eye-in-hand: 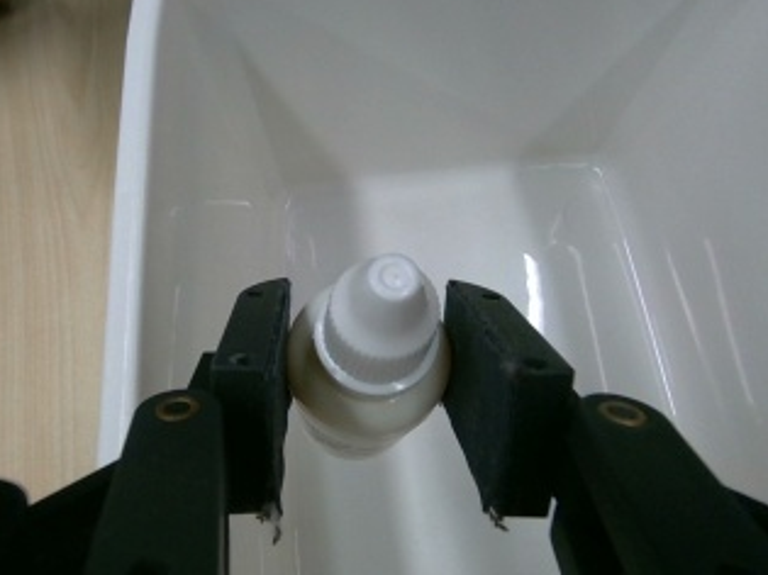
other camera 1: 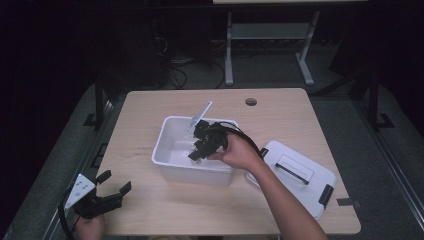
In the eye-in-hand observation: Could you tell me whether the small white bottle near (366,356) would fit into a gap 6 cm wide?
Yes.
